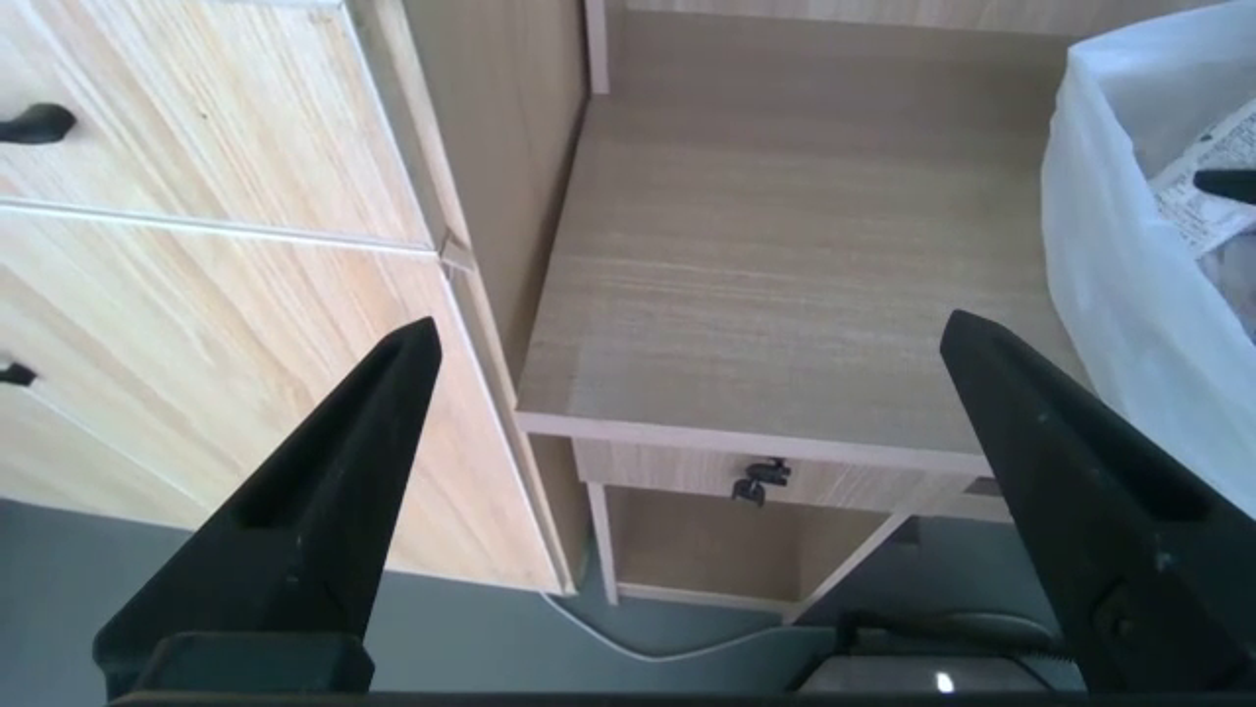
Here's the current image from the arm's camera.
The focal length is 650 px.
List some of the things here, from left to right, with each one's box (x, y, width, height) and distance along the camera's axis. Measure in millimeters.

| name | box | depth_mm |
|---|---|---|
| wooden drawer cabinet | [0, 0, 432, 245] | 268 |
| wooden drawer cabinet | [518, 0, 691, 619] | 483 |
| white plastic bag | [1042, 2, 214, 516] | 352 |

